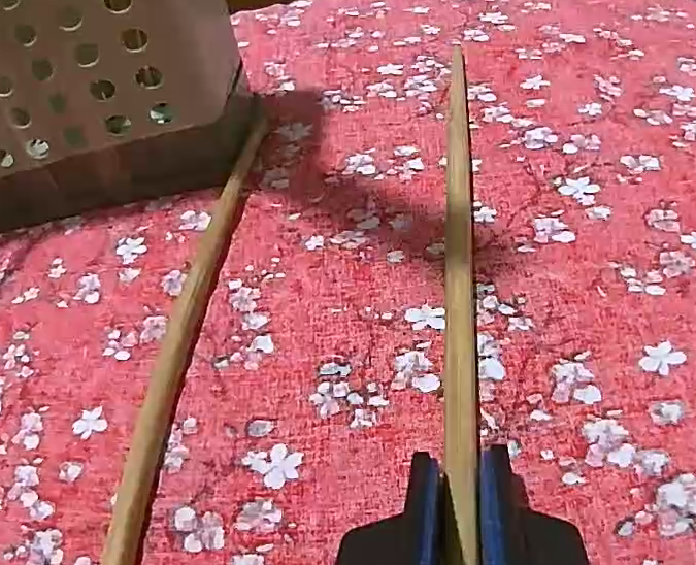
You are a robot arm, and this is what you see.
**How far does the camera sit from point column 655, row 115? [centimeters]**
20.3 cm

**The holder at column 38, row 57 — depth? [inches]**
7.3 in

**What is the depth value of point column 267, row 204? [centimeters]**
20.8 cm

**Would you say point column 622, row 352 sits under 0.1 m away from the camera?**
no

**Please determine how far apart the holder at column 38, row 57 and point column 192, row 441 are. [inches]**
5.3 in

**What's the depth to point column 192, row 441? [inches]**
5.9 in

